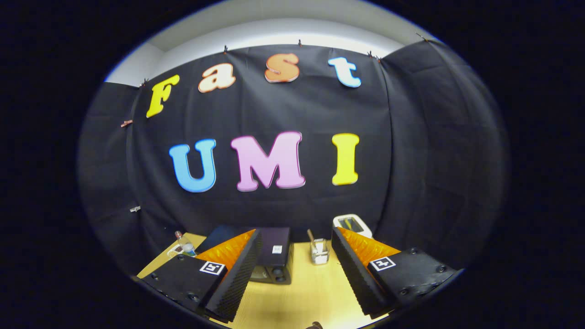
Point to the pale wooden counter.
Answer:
[297, 297]

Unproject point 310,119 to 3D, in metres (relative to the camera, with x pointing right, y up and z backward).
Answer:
(0.069, 0.280, -0.721)

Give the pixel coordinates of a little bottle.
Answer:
[184, 244]

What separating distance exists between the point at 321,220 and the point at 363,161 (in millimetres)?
466

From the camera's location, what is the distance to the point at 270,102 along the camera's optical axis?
68.6 centimetres

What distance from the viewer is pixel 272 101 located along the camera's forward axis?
0.69 m

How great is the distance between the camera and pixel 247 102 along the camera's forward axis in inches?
26.64

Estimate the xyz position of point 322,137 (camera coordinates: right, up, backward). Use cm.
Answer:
(13.5, 17.3, -74.2)

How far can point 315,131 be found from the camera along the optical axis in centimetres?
73.3

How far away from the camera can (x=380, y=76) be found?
2.323ft

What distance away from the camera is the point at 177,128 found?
0.64 metres

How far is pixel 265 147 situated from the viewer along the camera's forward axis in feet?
2.38

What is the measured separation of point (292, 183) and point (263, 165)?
0.19 meters

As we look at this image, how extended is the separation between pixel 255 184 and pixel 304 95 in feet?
1.98

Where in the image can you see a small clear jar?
(319, 252)

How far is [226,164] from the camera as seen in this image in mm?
723

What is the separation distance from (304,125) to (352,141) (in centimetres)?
27.6
